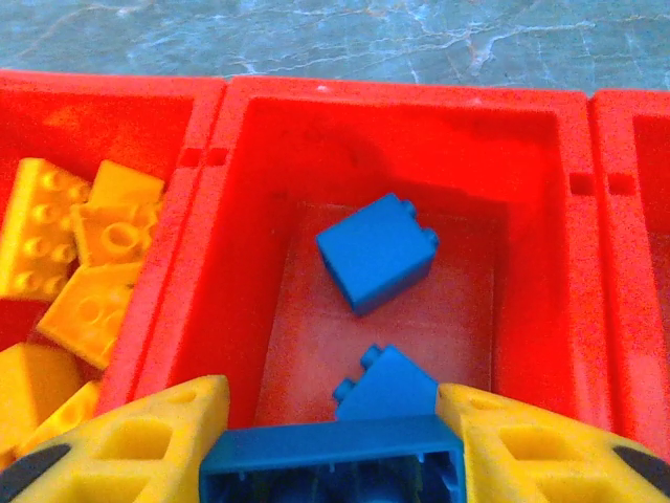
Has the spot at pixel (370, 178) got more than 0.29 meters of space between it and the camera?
Nope.
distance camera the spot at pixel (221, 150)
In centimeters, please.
13.4 centimeters.
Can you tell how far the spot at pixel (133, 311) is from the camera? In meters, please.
0.118 meters.
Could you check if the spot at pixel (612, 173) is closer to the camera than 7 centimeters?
Nope.
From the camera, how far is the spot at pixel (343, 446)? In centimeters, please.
7.0 centimeters.
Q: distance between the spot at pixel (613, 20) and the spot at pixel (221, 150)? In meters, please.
0.244 meters.
